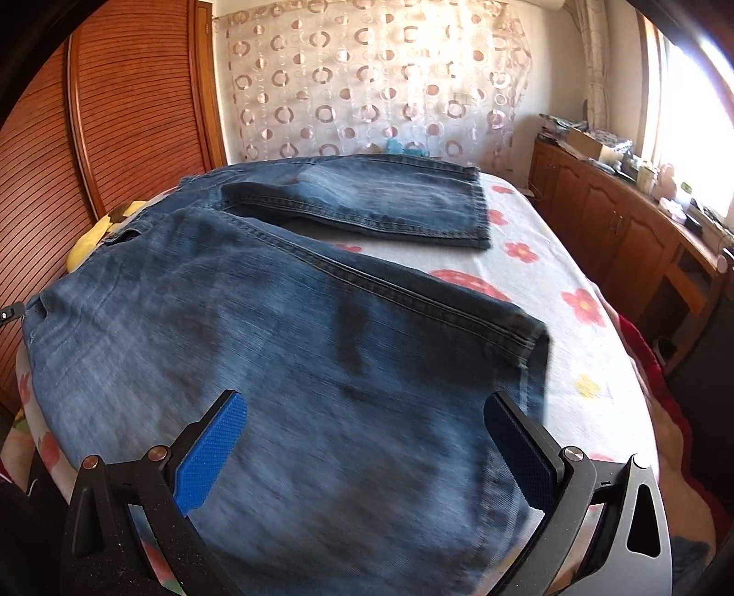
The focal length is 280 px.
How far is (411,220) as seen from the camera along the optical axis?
0.693 feet

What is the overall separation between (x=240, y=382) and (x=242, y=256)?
7.6cm

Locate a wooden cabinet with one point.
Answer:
(619,229)

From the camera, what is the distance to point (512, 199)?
0.290 m

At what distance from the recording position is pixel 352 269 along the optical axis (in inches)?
5.78

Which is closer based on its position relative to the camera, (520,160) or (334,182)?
(334,182)

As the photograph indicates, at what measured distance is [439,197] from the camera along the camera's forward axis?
270mm

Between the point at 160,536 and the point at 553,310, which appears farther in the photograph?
the point at 553,310

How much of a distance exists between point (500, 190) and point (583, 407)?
0.953 ft

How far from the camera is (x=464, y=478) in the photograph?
0.309ft

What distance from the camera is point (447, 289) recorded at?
5.15 inches

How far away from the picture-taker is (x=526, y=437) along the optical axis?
0.076 metres

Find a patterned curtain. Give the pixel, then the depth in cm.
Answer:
[367,83], 165.9 cm

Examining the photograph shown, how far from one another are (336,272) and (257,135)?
8.426ft

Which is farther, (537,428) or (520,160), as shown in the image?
(520,160)

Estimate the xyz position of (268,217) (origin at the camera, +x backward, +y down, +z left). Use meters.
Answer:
(-0.216, -0.082, 0.072)

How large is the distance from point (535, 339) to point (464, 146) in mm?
2273

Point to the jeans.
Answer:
(275, 344)

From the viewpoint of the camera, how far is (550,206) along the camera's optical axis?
1.575 m

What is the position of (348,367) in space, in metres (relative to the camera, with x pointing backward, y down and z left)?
(-0.123, 0.020, 0.004)
